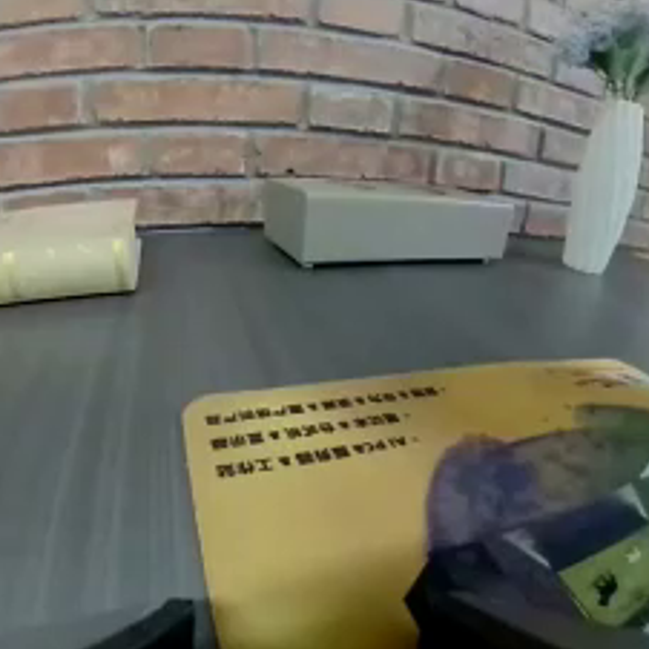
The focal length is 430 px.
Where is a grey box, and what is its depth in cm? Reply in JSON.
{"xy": [317, 219], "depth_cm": 35.4}
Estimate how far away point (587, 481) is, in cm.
16.2
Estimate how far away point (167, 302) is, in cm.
29.8
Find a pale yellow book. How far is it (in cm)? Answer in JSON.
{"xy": [61, 251], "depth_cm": 27.8}
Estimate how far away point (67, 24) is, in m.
0.338
